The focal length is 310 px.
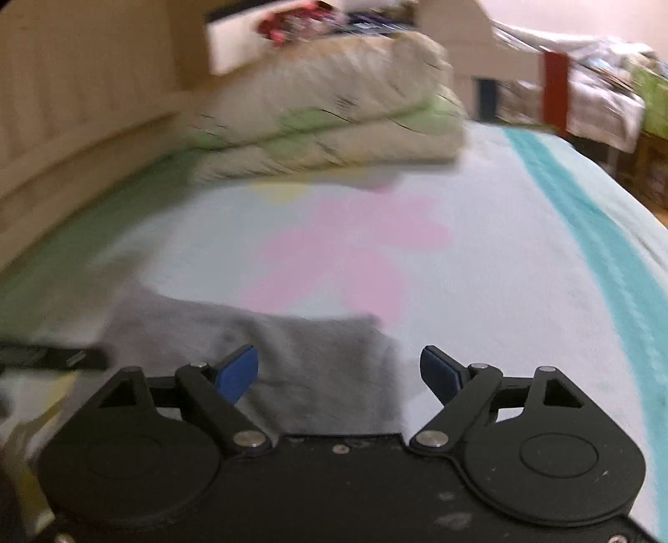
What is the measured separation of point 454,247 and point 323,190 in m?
0.248

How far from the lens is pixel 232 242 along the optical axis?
392mm

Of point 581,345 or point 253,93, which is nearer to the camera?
point 581,345

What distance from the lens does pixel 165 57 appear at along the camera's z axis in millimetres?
725

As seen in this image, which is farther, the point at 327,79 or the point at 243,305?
the point at 327,79

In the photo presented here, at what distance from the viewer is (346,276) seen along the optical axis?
308mm

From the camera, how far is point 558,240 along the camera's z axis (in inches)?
12.32

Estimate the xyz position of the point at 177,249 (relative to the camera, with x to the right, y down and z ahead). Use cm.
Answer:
(-24.0, -3.9, 40.2)

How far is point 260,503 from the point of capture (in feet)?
0.129

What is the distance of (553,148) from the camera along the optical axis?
593mm

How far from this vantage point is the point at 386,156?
1.650 feet

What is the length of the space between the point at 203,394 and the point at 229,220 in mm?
417

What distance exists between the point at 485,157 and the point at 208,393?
2.147ft

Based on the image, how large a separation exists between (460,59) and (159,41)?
0.994 m

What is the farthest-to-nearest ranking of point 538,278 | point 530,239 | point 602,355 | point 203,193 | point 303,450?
point 203,193
point 530,239
point 538,278
point 602,355
point 303,450

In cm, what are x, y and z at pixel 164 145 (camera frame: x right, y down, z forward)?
(-56.4, -41.3, 79.5)

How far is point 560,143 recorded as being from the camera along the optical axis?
0.631 metres

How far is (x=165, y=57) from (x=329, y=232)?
97.1 centimetres

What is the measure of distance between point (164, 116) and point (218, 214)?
2.134 ft

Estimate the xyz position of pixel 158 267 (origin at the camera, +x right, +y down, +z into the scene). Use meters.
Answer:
(-0.253, -0.012, 0.371)

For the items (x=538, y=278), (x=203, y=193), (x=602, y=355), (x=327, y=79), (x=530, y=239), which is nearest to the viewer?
(x=602, y=355)

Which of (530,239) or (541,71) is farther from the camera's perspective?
(541,71)

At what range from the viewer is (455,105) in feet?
1.364
